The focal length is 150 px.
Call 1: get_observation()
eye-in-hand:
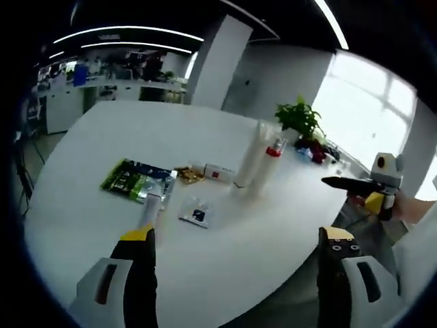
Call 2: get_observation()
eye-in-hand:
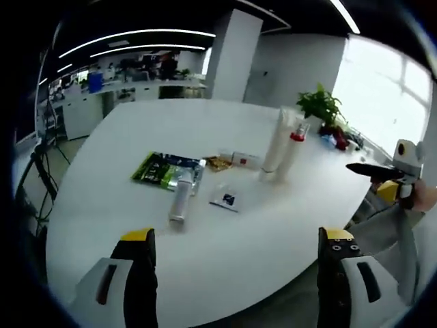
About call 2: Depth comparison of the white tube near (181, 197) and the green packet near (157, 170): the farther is the green packet.
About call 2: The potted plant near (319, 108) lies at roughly 79.4 centimetres from the camera.
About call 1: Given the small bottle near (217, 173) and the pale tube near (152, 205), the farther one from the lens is the small bottle.
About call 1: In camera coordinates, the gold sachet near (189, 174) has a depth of 34.8 centimetres.
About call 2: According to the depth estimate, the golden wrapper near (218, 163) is 37.4 centimetres from the camera.
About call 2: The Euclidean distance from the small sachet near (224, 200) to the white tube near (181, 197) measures 8.7 centimetres.
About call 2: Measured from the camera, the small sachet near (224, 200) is 27.6 centimetres away.
